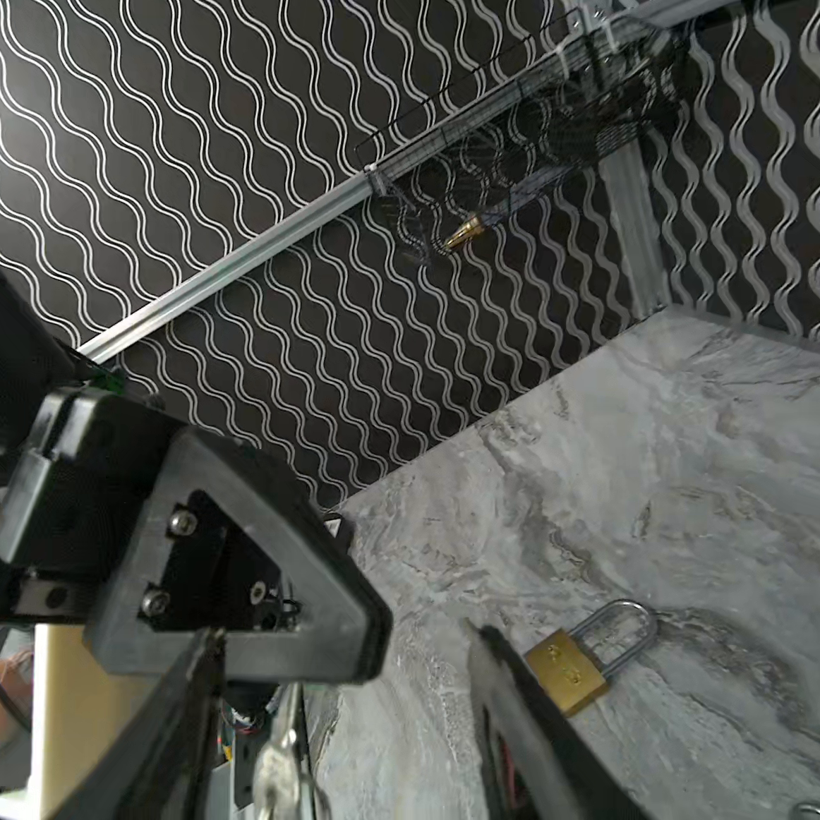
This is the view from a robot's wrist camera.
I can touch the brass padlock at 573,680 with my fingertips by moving 20cm right, 30cm down and 19cm forward.
